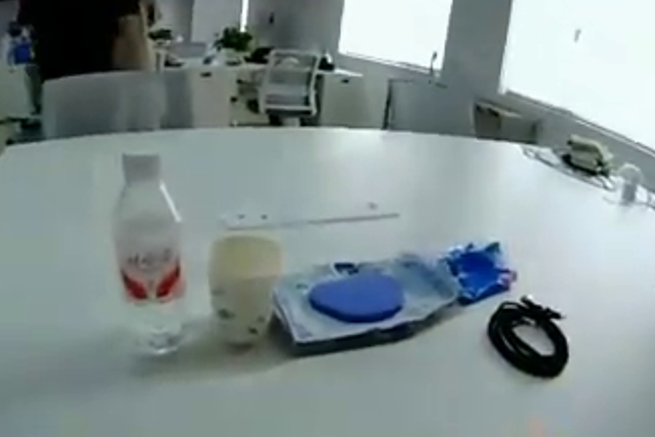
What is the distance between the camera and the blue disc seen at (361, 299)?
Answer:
447 mm
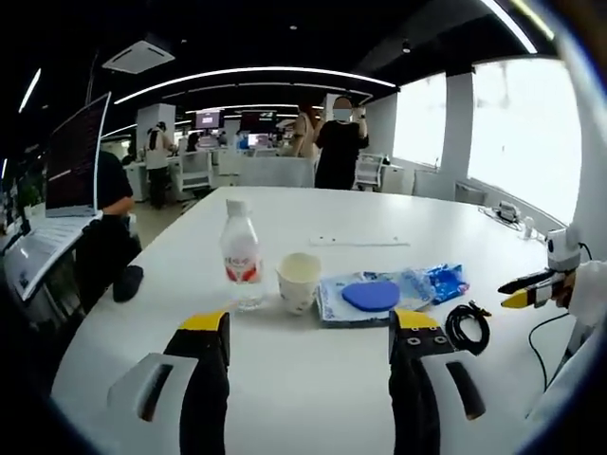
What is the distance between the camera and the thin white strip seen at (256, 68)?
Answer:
3204 mm
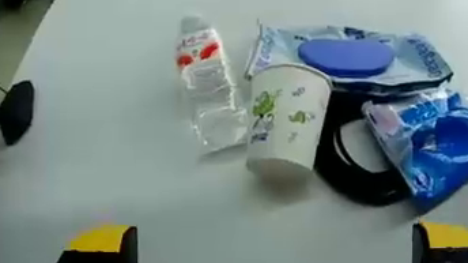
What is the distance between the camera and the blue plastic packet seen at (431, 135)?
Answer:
233 mm
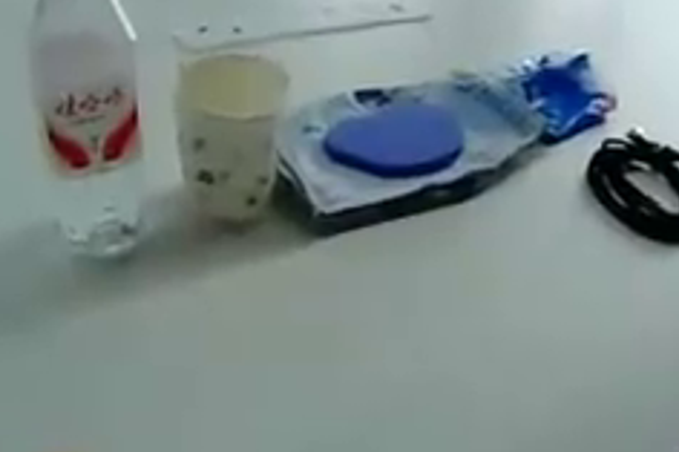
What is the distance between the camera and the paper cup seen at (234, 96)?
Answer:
334 mm
